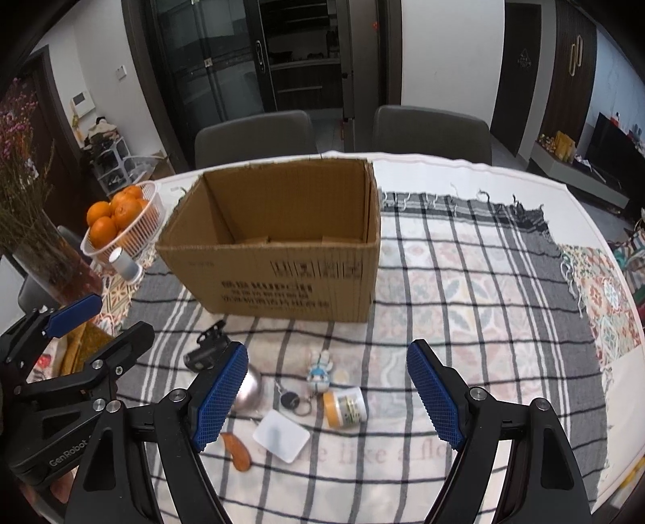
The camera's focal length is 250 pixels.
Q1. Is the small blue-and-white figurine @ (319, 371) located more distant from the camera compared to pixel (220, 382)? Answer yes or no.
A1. Yes.

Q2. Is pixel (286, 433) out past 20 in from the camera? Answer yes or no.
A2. No.

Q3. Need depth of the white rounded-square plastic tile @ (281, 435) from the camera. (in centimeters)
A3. Approximately 22.3 cm.

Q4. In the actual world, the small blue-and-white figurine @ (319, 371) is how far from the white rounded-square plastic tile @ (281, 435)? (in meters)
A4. Approximately 0.086 m.

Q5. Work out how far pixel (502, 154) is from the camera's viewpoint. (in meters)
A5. Approximately 2.073 m.

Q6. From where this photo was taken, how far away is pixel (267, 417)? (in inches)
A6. Approximately 9.3 in.

